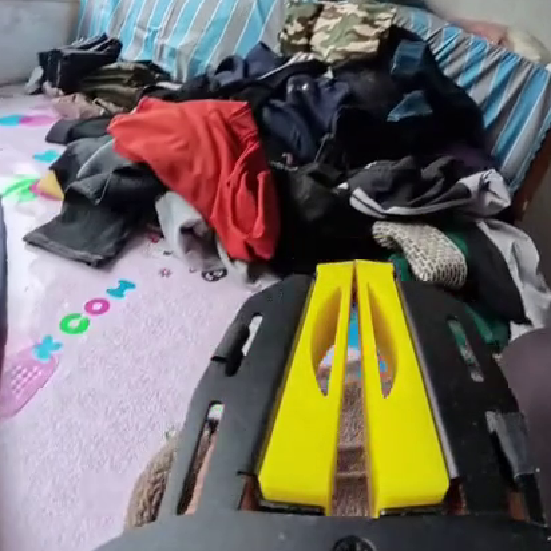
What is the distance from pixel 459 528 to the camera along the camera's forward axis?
4.6 centimetres

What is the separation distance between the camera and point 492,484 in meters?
0.055

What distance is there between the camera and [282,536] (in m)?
0.050

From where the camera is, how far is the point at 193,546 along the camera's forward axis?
1.96 inches

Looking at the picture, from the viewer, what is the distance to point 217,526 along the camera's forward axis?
0.052 meters

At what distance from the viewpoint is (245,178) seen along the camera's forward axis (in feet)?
1.692

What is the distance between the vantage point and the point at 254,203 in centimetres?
51.7

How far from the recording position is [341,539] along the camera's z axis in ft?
0.159
